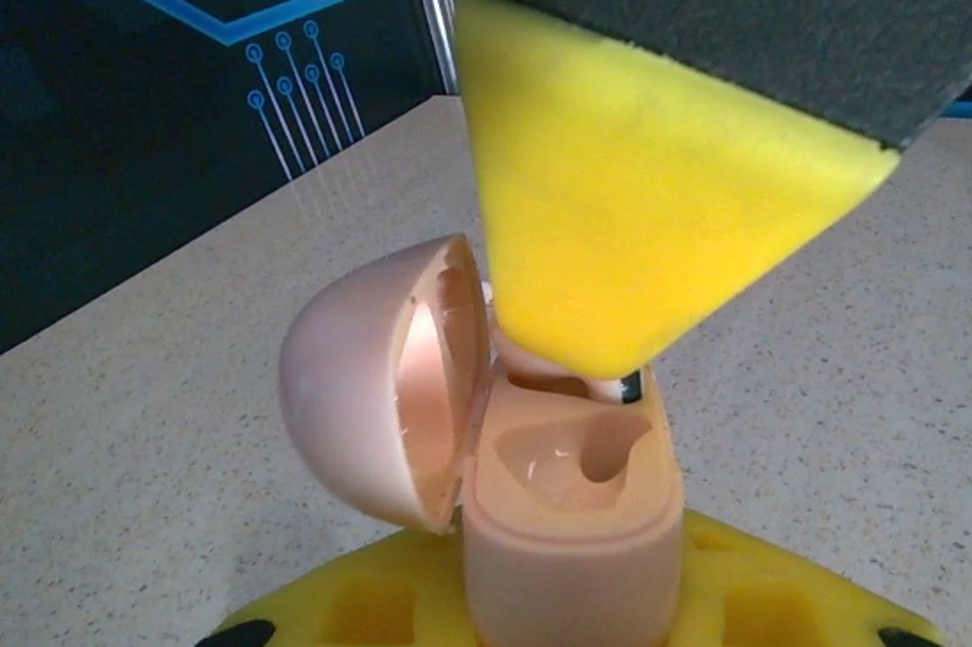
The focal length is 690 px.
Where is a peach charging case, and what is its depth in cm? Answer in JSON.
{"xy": [401, 418], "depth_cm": 6.3}
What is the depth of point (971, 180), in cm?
49.0
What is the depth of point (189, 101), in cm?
60.4
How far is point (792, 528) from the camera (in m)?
0.288
